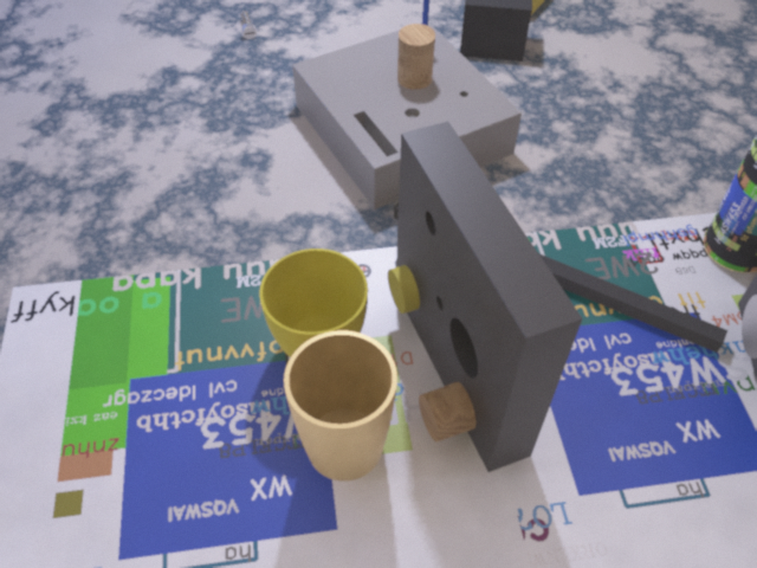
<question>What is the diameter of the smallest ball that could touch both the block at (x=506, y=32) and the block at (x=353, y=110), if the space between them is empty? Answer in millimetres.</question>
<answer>36 millimetres</answer>
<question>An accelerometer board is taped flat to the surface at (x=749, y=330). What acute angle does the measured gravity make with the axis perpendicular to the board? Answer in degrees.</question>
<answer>90°</answer>
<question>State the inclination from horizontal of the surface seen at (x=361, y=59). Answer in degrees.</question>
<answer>0°</answer>
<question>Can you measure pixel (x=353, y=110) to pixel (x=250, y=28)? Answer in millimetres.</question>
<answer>209 millimetres</answer>
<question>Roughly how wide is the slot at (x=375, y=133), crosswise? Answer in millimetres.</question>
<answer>11 millimetres</answer>
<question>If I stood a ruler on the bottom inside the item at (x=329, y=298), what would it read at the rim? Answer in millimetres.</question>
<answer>61 millimetres</answer>
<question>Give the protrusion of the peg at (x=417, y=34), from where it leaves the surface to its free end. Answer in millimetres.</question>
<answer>45 millimetres</answer>
